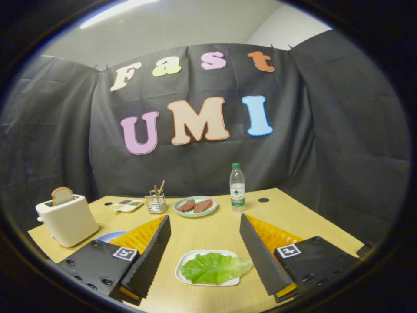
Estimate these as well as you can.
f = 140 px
How far into the scene is point <245, 176>, counting from the camera? (in cm) Answer in JSON.

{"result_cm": 88.4}

Next, the distance between point <196, 126> and point <141, 165>. (in cm) Answer in JSON.

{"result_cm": 49.3}

How much distance separates the camera from point <292, 138>? (in cm) Answer in JSON.

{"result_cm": 84.1}

What distance separates point <110, 156> from the camera? (in cm) Answer in JSON.

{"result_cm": 90.2}

Is the separation between point <239, 213> and the camera under 90 cm? Answer in JSON.

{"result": true}

Checking: how far is point <180, 160> from point <239, 213>? (in cm) Answer in JSON.

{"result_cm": 54.9}

Looking at this photo, what's the depth of point <180, 160>? (in cm) Answer in JSON.

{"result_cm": 91.8}

Find out if point <196, 126> is farther than 54 cm from the camera
Answer in JSON.

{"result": true}

